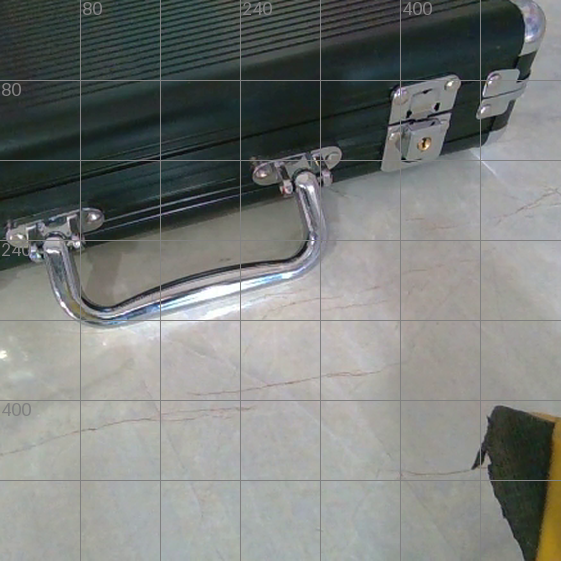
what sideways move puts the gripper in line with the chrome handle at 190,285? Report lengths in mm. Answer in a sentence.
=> Centering the tool tip on the chrome handle at 190,285 calls for a sideways translation of 19 mm left.
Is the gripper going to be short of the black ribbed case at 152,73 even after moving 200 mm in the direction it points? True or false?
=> false
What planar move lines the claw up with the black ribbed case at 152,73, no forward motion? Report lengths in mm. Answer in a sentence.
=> The alignment correction needed for the black ribbed case at 152,73 in the gripper's frame is 32 mm left and 51 mm up.
